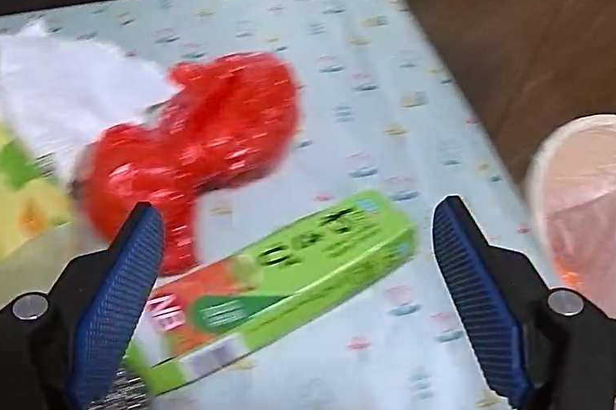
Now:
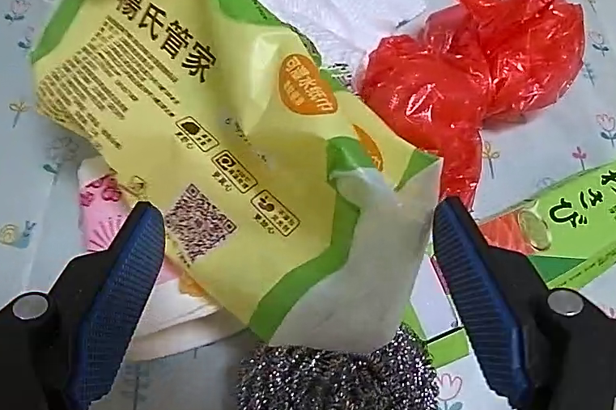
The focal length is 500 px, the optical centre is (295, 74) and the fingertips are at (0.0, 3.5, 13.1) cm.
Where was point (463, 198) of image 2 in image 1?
[176, 253]
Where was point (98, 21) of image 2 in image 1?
out of view
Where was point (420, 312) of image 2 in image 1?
[140, 347]
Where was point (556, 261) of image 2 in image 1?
[260, 300]
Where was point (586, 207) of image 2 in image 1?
[304, 247]
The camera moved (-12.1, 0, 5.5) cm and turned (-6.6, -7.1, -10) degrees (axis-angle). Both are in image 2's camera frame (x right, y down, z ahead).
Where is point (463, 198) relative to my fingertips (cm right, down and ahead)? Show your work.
Match in image 1: (176, 253)
Lens distortion: too large to triangulate
Depth by eye: about 21.4 cm
Right of the camera: about 7.7 cm
Down from the camera: about 5.7 cm
From the fingertips = (right, down, depth) - fingertips = (7.7, 5.7, 21.4) - (0.0, 3.5, 13.1) = (7.7, 2.2, 8.3) cm
Between the fingers? no
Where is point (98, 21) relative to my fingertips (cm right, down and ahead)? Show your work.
Match in image 1: out of view, so can't triangulate
Depth by eye: about 18.0 cm
Right of the camera: about -7.5 cm
Down from the camera: about -2.0 cm
From the fingertips = (right, down, depth) - fingertips = (-7.5, -2.0, 18.0) - (0.0, 3.5, 13.1) = (-7.5, -5.5, 4.9) cm
Between the fingers? no
